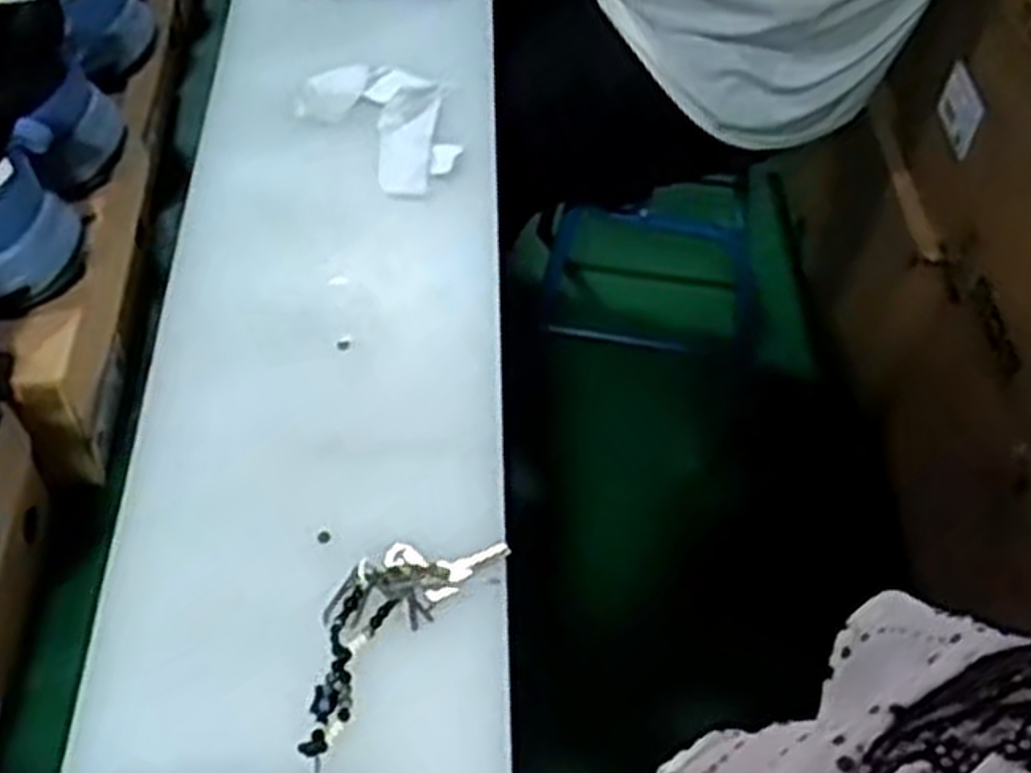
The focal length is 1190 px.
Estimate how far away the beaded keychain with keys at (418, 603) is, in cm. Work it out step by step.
Edges: (499, 541), (303, 757)
Actual span ≈ 16.8 cm
Span in pixels = √((499 − 303)² + (757 − 541)²) = 292 px
Depth = focal length × actual span ÷ span in pixels = 1190 × 16.8 ÷ 292 = 68.5 cm
